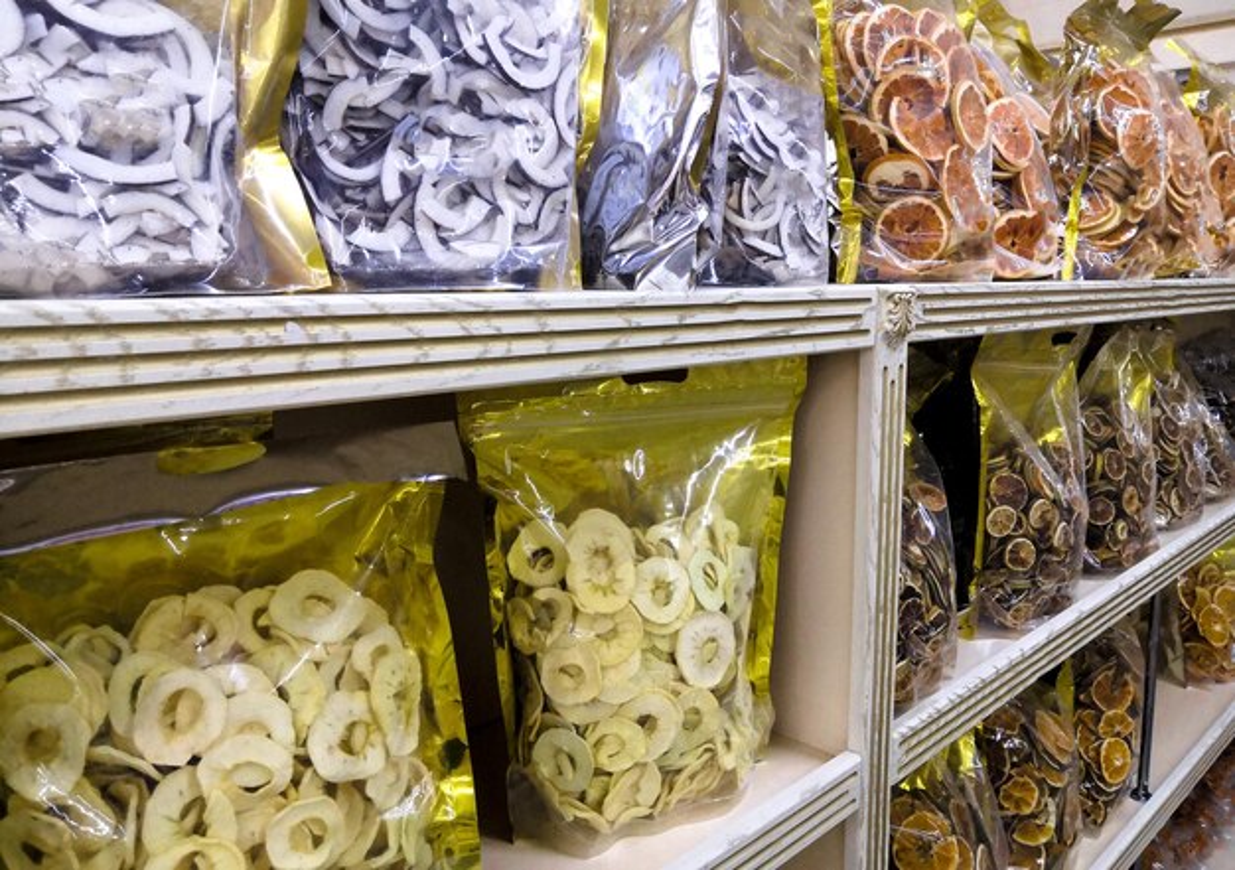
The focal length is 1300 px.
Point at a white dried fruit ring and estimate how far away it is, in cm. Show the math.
Position in the image: (346, 738)
Edges: (346, 693), (346, 782)
Span in pixels = 782 - 693 = 89 px
Actual span ≈ 5.1 cm
Depth = focal length * actual span / span in pixels = 1300 * 5.1 / 89 = 74.5 cm
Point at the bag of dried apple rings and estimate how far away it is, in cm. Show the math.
Position in the image: (638, 588)
Edges: (606, 845), (653, 383)
Span in pixels = sqrt((653 - 606)^2 + (845 - 383)^2) = 464 px
Actual span ≈ 32.2 cm
Depth = focal length * actual span / span in pixels = 1300 * 32.2 / 464 = 90.2 cm
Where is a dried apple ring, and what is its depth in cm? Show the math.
Position in the image: (316, 606)
Edges: (271, 600), (363, 614)
Span in pixels = sqrt((363 - 271)^2 + (614 - 600)^2) = 93 px
Actual span ≈ 5.5 cm
Depth = focal length * actual span / span in pixels = 1300 * 5.5 / 93 = 76.9 cm
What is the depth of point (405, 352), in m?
0.69
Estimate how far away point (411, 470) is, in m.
0.84
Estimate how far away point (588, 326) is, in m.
0.76
